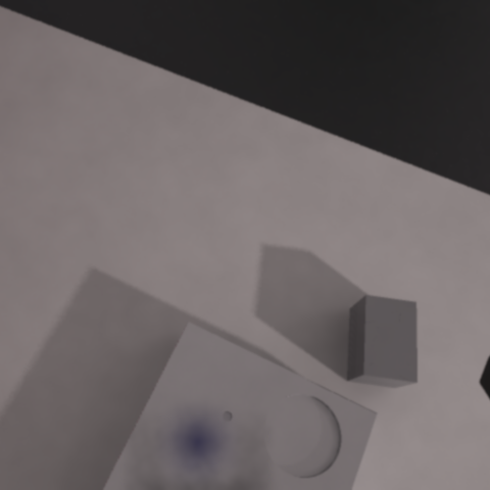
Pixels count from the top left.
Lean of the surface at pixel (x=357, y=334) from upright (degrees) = 0
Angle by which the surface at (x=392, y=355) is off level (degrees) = 0
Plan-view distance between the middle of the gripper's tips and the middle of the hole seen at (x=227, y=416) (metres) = 0.016
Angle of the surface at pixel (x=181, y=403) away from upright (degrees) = 90
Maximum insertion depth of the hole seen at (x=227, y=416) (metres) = 0.007
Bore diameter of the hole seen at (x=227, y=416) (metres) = 0.006
